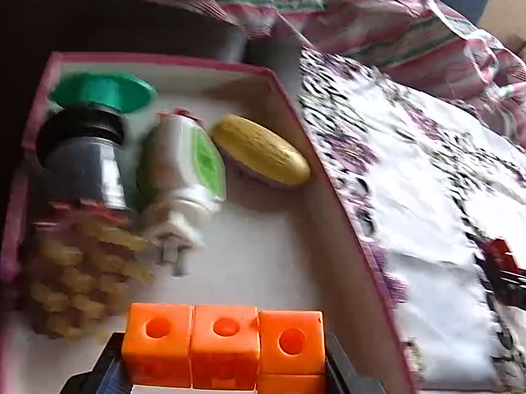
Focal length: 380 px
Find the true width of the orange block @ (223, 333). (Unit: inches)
about 0.8in

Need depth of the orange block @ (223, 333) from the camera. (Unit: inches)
about 4.3in

